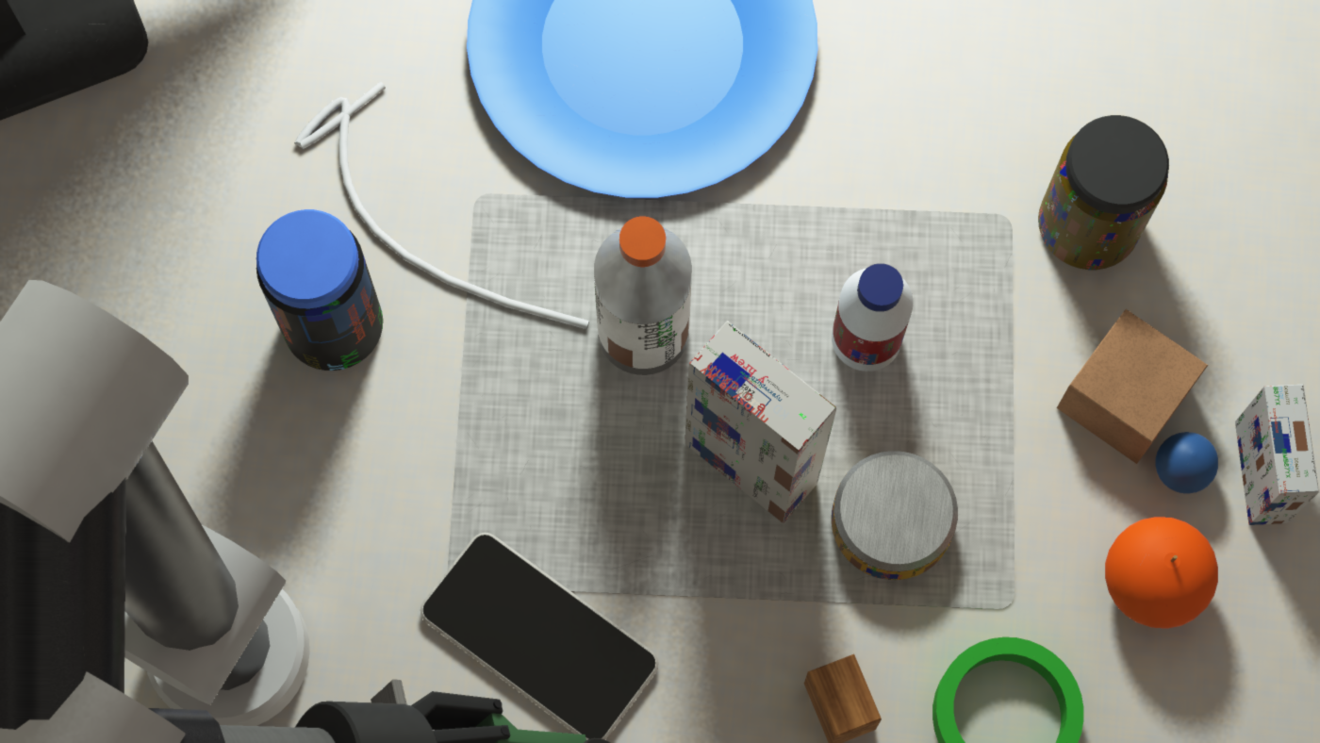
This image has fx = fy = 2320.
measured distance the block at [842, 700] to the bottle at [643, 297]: 0.3 m
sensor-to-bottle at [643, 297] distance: 1.5 m
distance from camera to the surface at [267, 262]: 1.5 m
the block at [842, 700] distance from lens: 1.5 m
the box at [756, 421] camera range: 1.5 m
